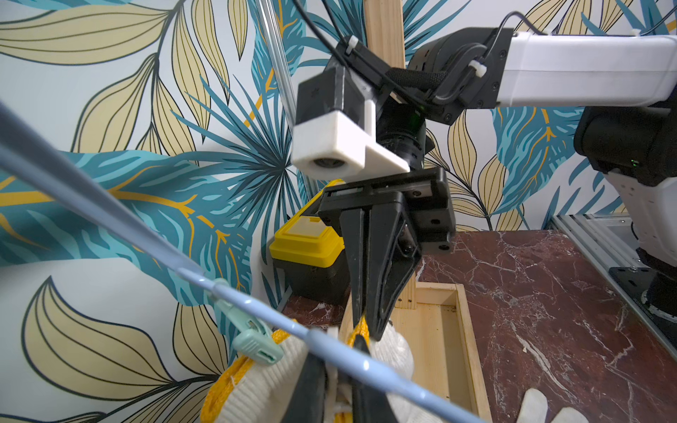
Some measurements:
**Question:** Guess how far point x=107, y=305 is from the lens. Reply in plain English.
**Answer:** Roughly 31.0cm from the viewpoint.

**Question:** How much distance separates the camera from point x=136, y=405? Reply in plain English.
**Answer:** Approximately 33.1cm.

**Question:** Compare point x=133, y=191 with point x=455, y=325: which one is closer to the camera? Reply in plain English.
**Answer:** Point x=133, y=191, I think.

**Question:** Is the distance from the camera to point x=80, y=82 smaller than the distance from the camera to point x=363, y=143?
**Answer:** No

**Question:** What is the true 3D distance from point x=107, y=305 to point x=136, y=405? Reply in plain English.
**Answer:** Just about 14.2cm.

